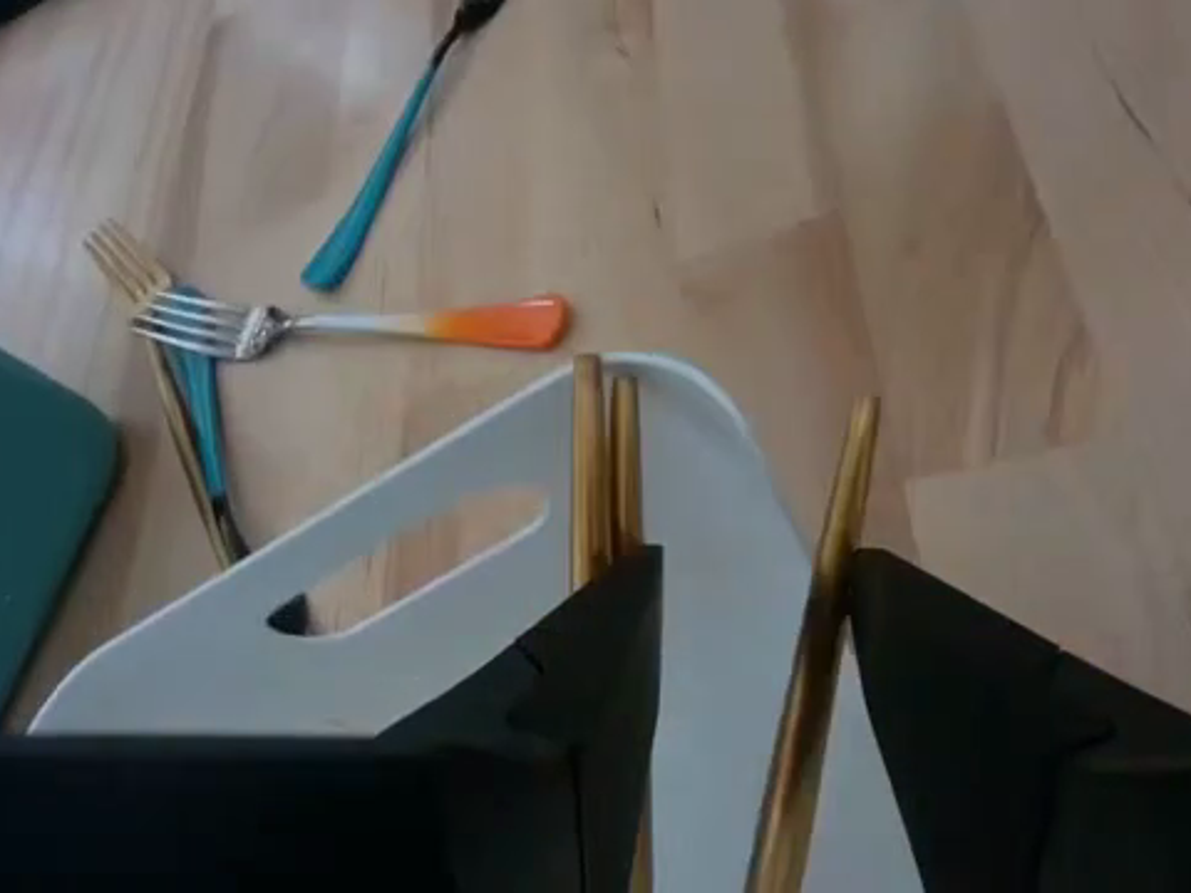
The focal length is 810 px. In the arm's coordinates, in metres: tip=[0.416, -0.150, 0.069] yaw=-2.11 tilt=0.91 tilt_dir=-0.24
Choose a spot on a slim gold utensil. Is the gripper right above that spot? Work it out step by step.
Slim gold utensil: at (782, 839)
Where the gripper would land: (867, 699)
Error right in the image ≈ -0.005 m
Error up in the image ≈ -0.029 m
Image right, in the arm's axes = (cos(yaw), sin(yaw)) = (cos(-2.11), sin(-2.11)) = (-0.513, -0.858)
Image up, in the arm's axes = (-sin(yaw), cos(yaw)) = (0.858, -0.513)
Move = error right × image right + error up × image up = -0.005 × (-0.513, -0.858) + (-0.029) × (0.858, -0.513) = (-0.022, 0.019) m
Target = tip + move = (0.416, -0.150) + (-0.022, 0.019) = (0.394, -0.131) m
Distance to move = √((-0.022)² + 0.019²) = 0.029 m
Lined up (within 0.02 m)? 0.029 ≥ 0.02, so no
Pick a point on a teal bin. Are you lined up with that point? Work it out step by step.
Teal bin: at (6, 437)
Where the gripper would land: (867, 699)
Error right in the image ≈ -0.248 m
Error up in the image ≈ 0.088 m
Image right, in the arm's axes = (cos(yaw), sin(yaw)) = (cos(-2.11), sin(-2.11)) = (-0.513, -0.858)
Image up, in the arm's axes = (-sin(yaw), cos(yaw)) = (0.858, -0.513)
Move = error right × image right + error up × image up = -0.248 × (-0.513, -0.858) + 0.088 × (0.858, -0.513) = (0.203, 0.168) m
Target = tip + move = (0.416, -0.150) + (0.203, 0.168) = (0.619, 0.018) m
Distance to move = √(0.203² + 0.168²) = 0.264 m
Lined up (within 0.02 m)? 0.264 ≥ 0.02, so no
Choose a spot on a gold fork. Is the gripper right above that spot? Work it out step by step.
Gold fork: at (132, 271)
Where the gripper would land: (867, 699)
Error right in the image ≈ -0.284 m
Error up in the image ≈ 0.194 m
Image right, in the arm's axes = (cos(yaw), sin(yaw)) = (cos(-2.11), sin(-2.11)) = (-0.513, -0.858)
Image up, in the arm's axes = (-sin(yaw), cos(yaw)) = (0.858, -0.513)
Move = error right × image right + error up × image up = -0.284 × (-0.513, -0.858) + 0.194 × (0.858, -0.513) = (0.312, 0.144) m
Target = tip + move = (0.416, -0.150) + (0.312, 0.144) = (0.728, -0.006) m
Distance to move = √(0.312² + 0.144²) = 0.344 m
Lined up (within 0.02 m)? 0.344 ≥ 0.02, so no
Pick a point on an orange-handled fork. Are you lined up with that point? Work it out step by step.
Orange-handled fork: at (209, 326)
Where the gripper would land: (867, 699)
Error right in the image ≈ -0.227 m
Error up in the image ≈ 0.151 m
Image right, in the arm's axes = (cos(yaw), sin(yaw)) = (cos(-2.11), sin(-2.11)) = (-0.513, -0.858)
Image up, in the arm's axes = (-sin(yaw), cos(yaw)) = (0.858, -0.513)
Move = error right × image right + error up × image up = -0.227 × (-0.513, -0.858) + 0.151 × (0.858, -0.513) = (0.246, 0.117) m
Target = tip + move = (0.416, -0.150) + (0.246, 0.117) = (0.662, -0.033) m
Distance to move = √(0.246² + 0.117²) = 0.272 m
Lined up (within 0.02 m)? 0.272 ≥ 0.02, so no
